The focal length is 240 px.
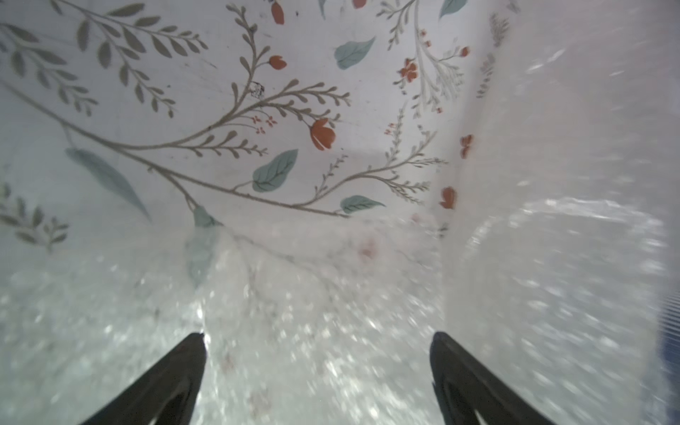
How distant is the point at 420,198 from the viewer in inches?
6.43

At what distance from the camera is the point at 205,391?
125 millimetres

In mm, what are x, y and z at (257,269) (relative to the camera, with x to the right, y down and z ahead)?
(-37, 30, 132)

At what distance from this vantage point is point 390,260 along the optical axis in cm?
15.8

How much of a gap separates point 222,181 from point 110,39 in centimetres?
7.3

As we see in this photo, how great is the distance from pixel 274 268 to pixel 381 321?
0.259ft

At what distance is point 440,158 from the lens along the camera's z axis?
6.56 inches

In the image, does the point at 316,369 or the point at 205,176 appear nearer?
the point at 205,176

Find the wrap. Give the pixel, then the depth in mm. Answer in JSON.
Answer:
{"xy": [294, 349], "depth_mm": 140}

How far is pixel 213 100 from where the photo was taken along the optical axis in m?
0.119

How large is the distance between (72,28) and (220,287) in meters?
0.124

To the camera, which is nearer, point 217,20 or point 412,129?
point 217,20

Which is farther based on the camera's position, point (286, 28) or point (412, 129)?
point (412, 129)

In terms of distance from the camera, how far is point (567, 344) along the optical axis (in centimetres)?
12.9

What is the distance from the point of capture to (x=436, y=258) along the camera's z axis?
16.9 cm

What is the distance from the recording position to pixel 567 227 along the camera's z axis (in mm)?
121

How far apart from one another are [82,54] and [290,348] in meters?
0.167

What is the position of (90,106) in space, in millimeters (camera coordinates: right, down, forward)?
(-102, -43, 104)
